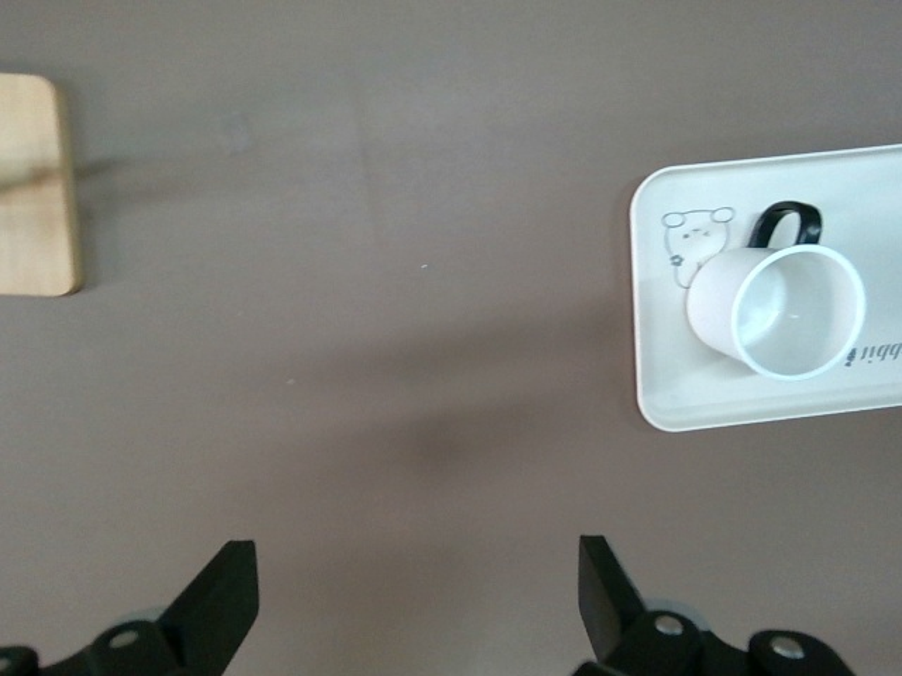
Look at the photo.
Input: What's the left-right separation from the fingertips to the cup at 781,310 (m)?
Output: Right: 0.287 metres.
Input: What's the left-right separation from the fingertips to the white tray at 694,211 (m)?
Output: Right: 0.203 metres.
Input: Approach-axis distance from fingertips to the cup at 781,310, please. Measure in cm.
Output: 30.5 centimetres.
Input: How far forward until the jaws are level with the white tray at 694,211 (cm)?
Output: 28.9 centimetres.
